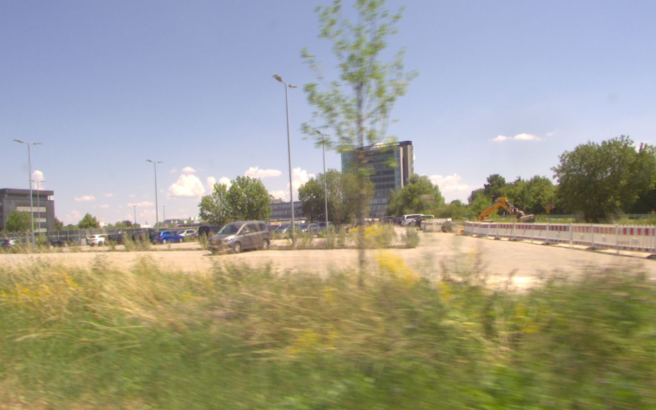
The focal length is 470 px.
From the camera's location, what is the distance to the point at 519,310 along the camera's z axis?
5102mm

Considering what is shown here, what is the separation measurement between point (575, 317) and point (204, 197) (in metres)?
73.9

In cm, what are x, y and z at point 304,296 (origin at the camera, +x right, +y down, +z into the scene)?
(-26, 93, 492)

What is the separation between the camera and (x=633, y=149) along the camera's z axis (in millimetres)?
41166

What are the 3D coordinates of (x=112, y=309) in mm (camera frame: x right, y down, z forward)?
(-2651, 1231, 5618)

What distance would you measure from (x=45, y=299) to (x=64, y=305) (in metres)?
0.34

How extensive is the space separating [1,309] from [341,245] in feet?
74.0

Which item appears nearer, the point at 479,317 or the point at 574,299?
the point at 574,299

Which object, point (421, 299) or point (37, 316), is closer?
point (421, 299)

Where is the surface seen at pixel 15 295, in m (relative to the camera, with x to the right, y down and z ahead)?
(-5.18, 1.44, 7.53)

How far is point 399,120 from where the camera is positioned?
19.1 ft

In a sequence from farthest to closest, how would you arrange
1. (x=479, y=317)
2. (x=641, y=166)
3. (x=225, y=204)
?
(x=225, y=204) > (x=641, y=166) > (x=479, y=317)

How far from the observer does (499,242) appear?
95.4 feet

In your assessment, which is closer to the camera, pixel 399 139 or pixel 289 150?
pixel 399 139

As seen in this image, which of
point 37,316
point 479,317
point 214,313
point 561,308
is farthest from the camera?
point 37,316

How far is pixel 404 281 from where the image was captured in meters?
5.17

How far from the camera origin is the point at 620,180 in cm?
4078

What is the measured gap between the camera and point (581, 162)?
4290 centimetres

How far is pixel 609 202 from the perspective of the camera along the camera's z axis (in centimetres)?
3958

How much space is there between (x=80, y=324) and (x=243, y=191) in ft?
219

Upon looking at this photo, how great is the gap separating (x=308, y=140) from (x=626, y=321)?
3.85m

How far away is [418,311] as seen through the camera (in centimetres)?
451

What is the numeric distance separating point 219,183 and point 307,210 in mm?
18994
